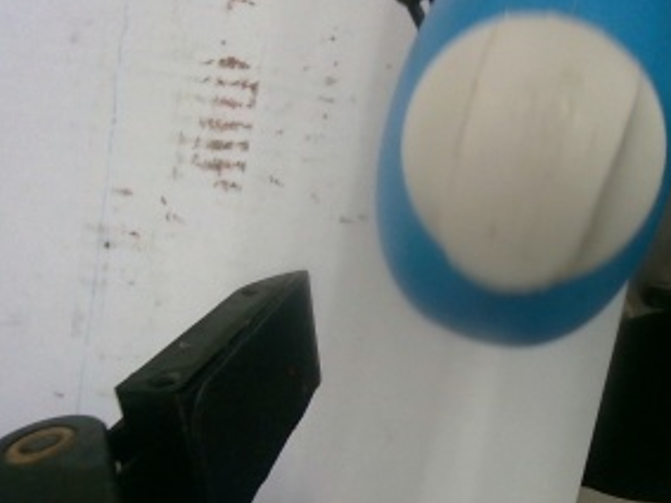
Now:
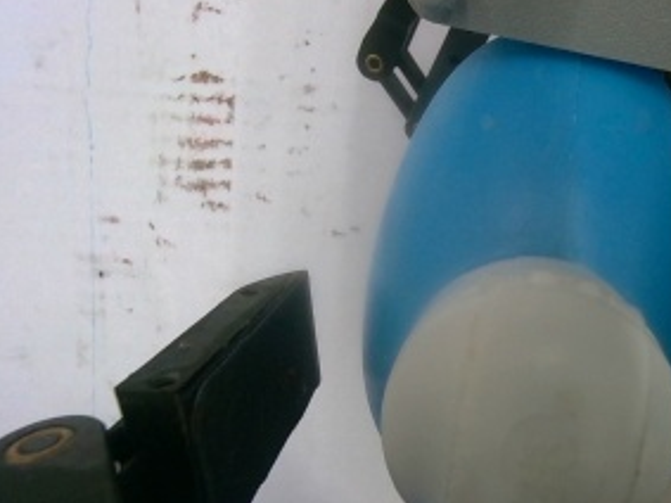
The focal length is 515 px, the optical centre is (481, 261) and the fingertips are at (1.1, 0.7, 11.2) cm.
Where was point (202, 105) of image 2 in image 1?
[227, 89]
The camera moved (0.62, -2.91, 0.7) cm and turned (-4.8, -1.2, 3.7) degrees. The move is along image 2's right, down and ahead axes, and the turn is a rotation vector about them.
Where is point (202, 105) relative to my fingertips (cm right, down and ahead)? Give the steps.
In image 1: (227, 89)
Lens distortion: small
Without the rotation = (227, 89) rotated by (4.8, 1.2, -3.7) degrees = (221, 59)
Parallax in y = 59 − 105 = -46 px
Pixels from centre = 59 − 261 = -202 px
Depth = (focal length × move down − pixels from centre × move ahead) / parallax = (515 × (-2.91) − (-202) × 0.7) / (-46) = (-1498.65 − (-141.4)) / (-46) = -1357.25 / (-46) = 29.5 cm
Right of the camera ≈ -16.1 cm
Down from the camera ≈ -9.0 cm
Offset = (right, down, depth) − fingertips = (-16.1, -9.0, 29.5) − (1.1, 0.7, 11.2) = (-17.2, -9.7, 18.3) cm
Between the fingers? no
